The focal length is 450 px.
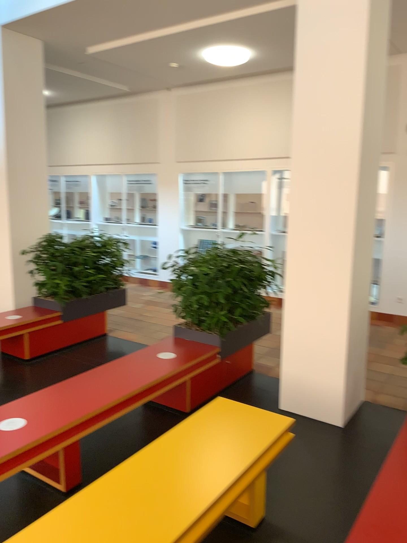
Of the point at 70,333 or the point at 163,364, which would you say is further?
the point at 70,333

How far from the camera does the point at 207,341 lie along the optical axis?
3.91 metres

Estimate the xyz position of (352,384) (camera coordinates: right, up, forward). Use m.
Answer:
(1.18, -0.93, 3.56)

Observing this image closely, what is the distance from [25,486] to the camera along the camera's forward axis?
265 centimetres

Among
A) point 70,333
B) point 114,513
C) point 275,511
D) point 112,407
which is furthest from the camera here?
point 70,333

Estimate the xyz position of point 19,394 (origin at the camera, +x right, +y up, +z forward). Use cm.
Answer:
(-163, -114, 400)

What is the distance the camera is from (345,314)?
3.30 meters

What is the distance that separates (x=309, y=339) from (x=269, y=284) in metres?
1.03

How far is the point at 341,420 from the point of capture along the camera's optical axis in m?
3.40

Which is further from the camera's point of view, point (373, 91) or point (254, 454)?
point (373, 91)

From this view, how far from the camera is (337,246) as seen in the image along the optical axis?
3.26m

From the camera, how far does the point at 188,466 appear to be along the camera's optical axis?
208 cm

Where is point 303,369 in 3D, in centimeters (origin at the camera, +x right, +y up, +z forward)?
(78, -80, 350)

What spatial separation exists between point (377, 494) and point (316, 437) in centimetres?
135

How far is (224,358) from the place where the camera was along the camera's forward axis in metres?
3.90

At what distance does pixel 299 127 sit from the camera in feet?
10.8

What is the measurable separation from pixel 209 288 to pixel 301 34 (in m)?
2.03

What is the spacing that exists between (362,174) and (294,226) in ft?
1.97

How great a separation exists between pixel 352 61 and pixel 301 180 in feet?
2.77

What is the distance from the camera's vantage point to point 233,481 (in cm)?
200

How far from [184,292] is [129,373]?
0.96m

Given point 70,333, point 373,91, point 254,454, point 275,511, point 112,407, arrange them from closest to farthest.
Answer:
point 254,454 → point 275,511 → point 112,407 → point 373,91 → point 70,333
